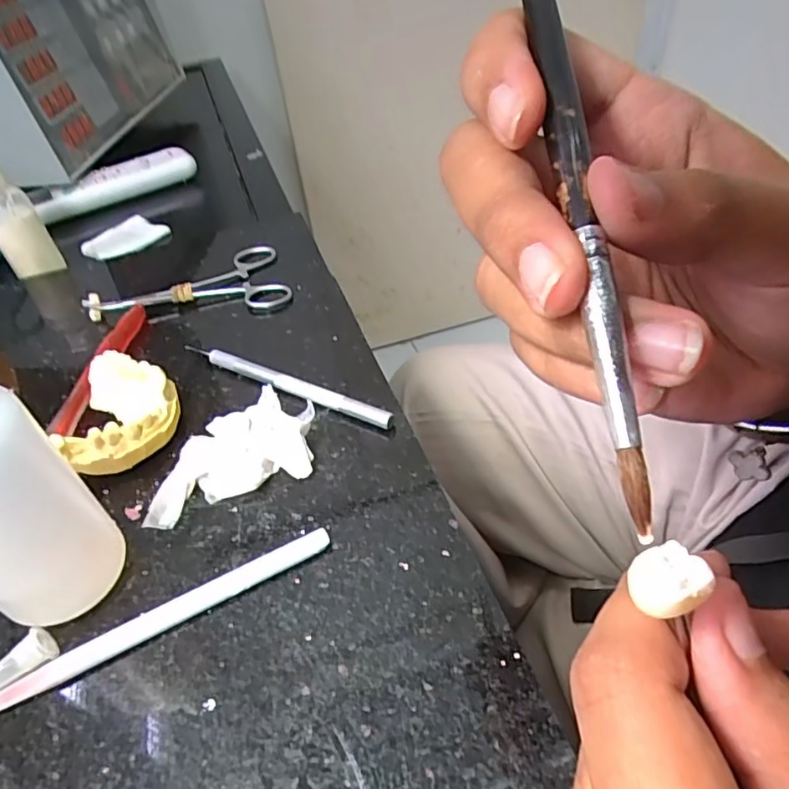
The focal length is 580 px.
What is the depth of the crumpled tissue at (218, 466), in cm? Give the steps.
Edges: (142, 522), (314, 458)
True size parallel to the image plane: about 8.4 cm
Size in the image = sqrt((314 - 142)^2 + (522 - 458)^2) = 184 px
Depth = focal length * true size / size in the image = 580 * 8.4 / 184 = 26.5 cm
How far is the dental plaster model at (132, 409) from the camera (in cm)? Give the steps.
Edges: (146, 360), (81, 474)
True size parallel to the image plane: about 6.3 cm
Size in the image = sqrt((146 - 81)^2 + (474 - 360)^2) = 131 px
Depth = focal length * true size / size in the image = 580 * 6.3 / 131 = 27.9 cm
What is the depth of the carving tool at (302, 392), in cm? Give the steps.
Edges: (185, 345), (393, 424)
True size parallel to the image plane: about 11.5 cm
Size in the image = sqrt((393 - 185)^2 + (424 - 345)^2) = 222 px
Depth = focal length * true size / size in the image = 580 * 11.5 / 222 = 30.0 cm
